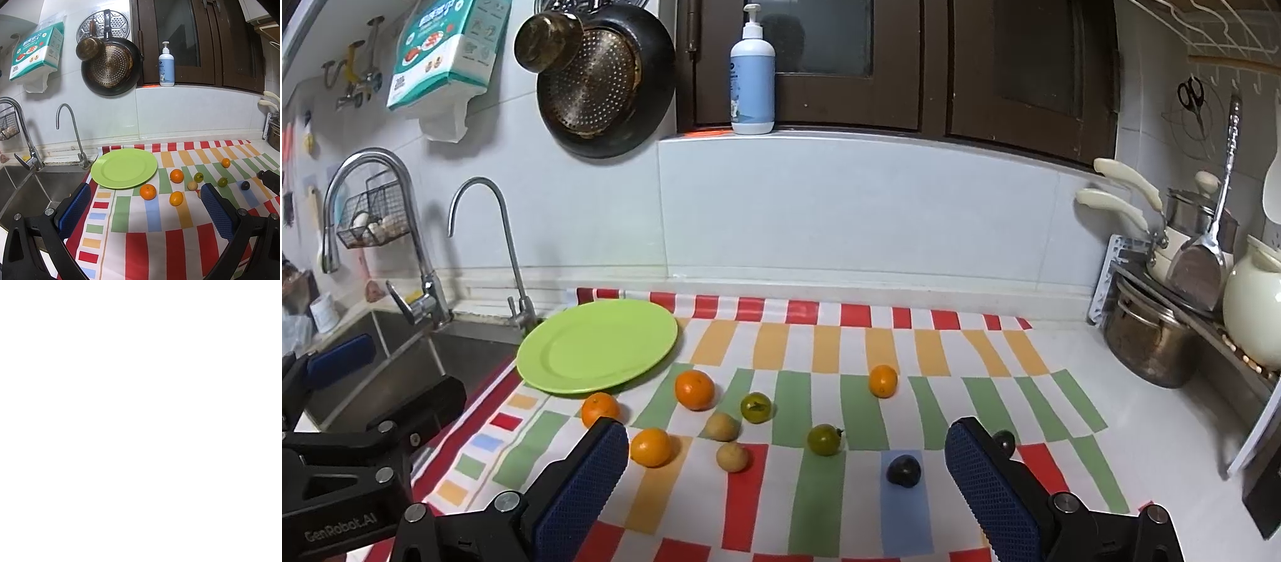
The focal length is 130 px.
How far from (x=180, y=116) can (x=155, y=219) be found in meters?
0.397

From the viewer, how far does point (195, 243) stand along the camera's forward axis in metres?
0.182

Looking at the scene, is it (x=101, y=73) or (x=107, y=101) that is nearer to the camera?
(x=101, y=73)

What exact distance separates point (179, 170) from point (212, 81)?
1.477 feet

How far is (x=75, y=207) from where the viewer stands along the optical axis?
0.077m

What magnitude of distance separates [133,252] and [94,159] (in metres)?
0.397

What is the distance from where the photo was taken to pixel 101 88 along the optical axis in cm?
43.4

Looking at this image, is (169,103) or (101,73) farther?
(169,103)

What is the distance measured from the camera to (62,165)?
0.503m

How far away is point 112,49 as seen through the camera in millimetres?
366

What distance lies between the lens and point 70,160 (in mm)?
524

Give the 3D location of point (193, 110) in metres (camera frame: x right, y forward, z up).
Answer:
(0.214, 0.503, 0.123)

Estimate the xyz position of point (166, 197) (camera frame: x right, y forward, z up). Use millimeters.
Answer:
(66, 306, -144)

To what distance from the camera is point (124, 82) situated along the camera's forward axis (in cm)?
42.5

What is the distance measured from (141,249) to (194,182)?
0.695ft

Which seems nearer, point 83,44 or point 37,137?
point 83,44

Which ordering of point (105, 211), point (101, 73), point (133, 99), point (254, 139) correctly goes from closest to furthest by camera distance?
point (105, 211) < point (101, 73) < point (133, 99) < point (254, 139)

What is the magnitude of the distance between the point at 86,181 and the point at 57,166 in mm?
221

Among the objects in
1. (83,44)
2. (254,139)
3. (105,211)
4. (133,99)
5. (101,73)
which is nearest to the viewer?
(105,211)

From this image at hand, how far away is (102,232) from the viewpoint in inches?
8.84

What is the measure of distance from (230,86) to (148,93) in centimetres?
42.9

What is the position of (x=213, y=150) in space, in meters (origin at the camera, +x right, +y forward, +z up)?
(0.309, 0.495, -0.039)

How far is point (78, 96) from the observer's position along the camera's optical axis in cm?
47.3
